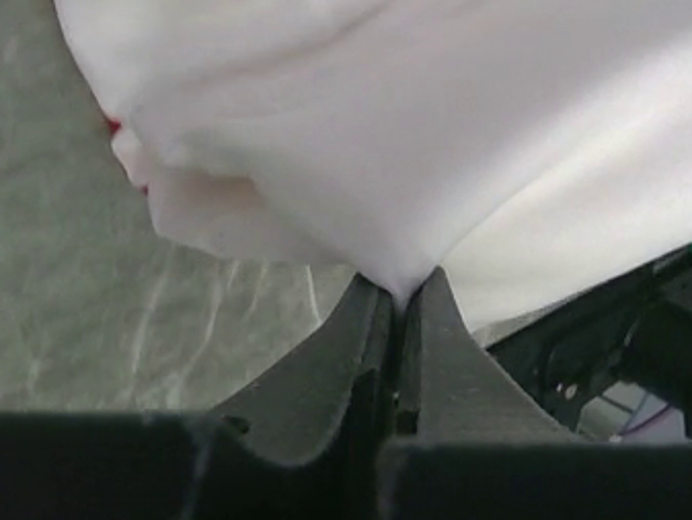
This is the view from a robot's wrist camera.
measured depth of point (144, 370):
12.7 inches
point (146, 344) depth value:
12.5 inches
real distance point (415, 58) to point (144, 370):
7.0 inches
nearest pick (point (385, 70), point (99, 11)):
point (385, 70)
deeper object, point (374, 134) vs point (415, 58):
point (415, 58)
depth reading for point (33, 89):
9.9 inches
